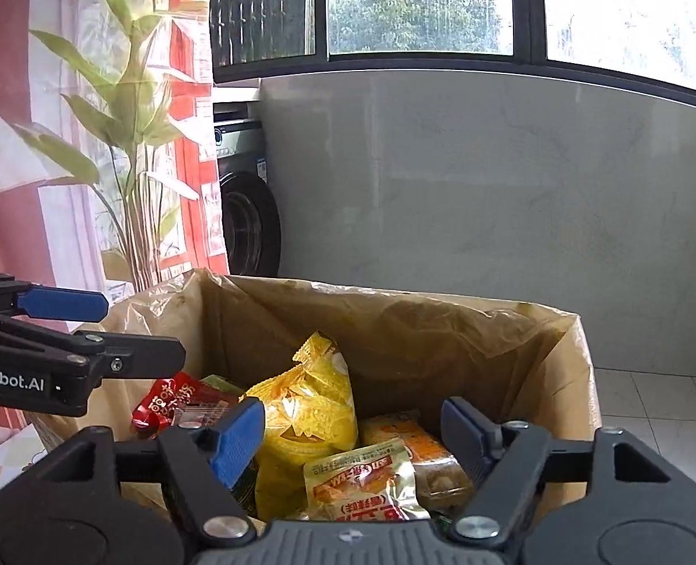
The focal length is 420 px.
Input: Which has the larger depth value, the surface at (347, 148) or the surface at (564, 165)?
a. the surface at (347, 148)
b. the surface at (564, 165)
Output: a
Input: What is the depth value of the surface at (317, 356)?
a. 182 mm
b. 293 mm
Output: b
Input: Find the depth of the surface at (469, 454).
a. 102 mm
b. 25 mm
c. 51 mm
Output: a
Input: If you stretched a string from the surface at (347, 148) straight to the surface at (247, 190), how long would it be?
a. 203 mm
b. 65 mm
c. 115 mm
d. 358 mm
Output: d
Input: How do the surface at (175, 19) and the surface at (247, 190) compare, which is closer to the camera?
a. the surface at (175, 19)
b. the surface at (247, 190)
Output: a
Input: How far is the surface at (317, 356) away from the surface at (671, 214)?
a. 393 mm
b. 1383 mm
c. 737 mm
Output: b
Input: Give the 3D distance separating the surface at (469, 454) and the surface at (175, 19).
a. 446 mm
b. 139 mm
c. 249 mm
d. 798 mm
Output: d
